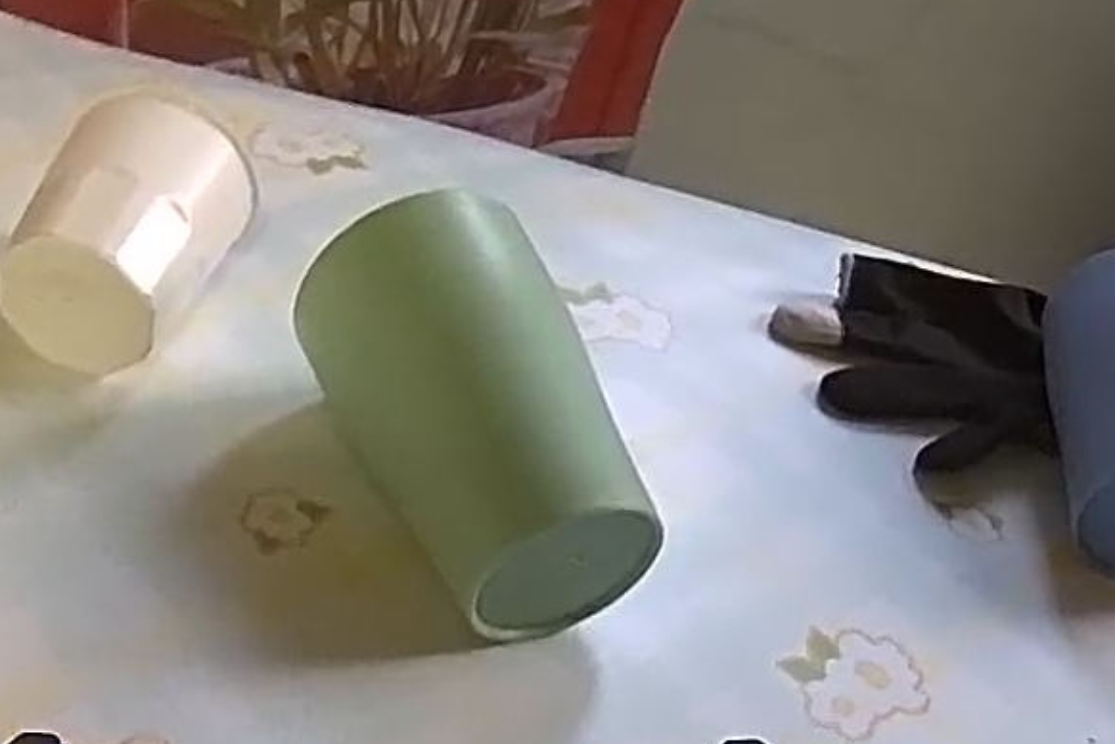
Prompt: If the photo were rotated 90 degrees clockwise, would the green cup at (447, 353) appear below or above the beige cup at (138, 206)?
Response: below

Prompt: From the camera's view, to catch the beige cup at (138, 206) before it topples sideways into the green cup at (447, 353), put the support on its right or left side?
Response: right

